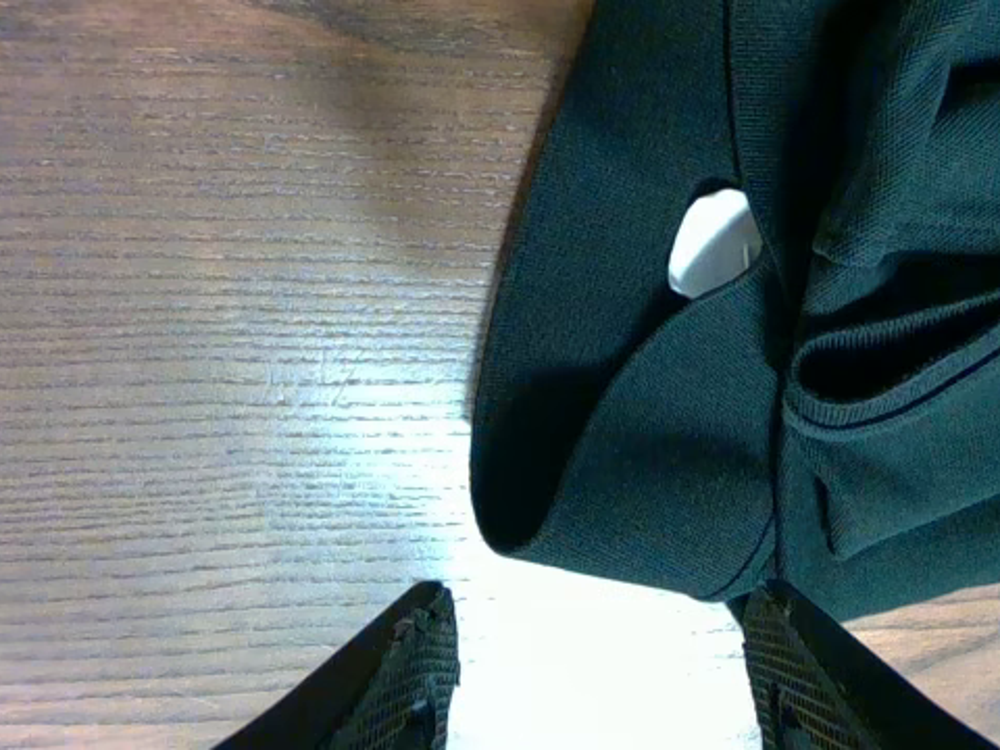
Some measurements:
### Find how much the small white tag at column 713, row 242 is above or below the end effector axis, per the wrist camera.
up 0.029 m

### How far ahead of the fingertips, in the direction they point, is the small white tag at column 713, row 242?
0.092 m

### Does the end effector have to travel left to line up with the small white tag at column 713, row 242?
no

